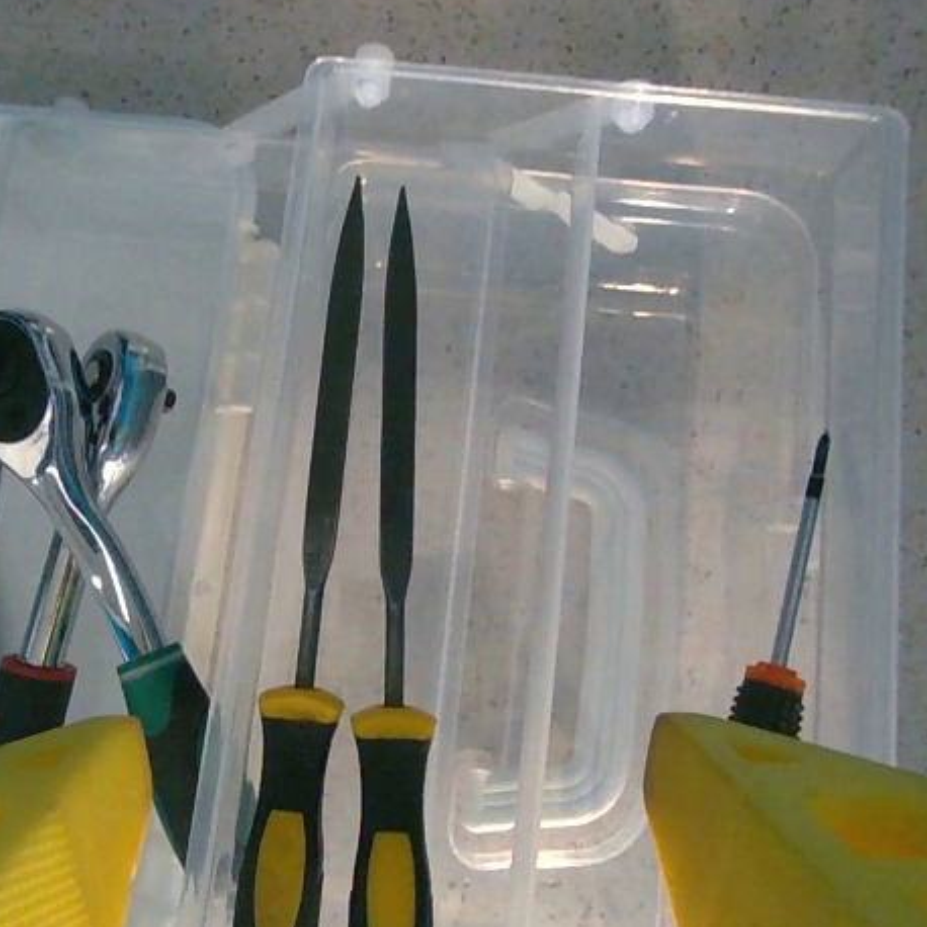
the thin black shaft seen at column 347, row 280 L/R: left
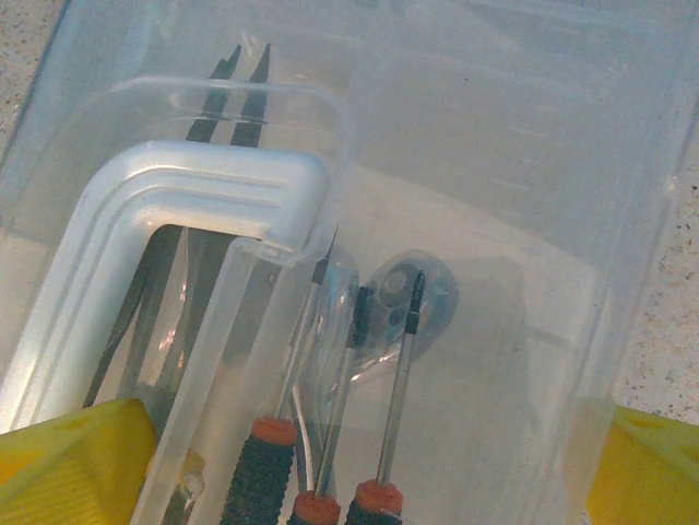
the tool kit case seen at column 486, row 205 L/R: right
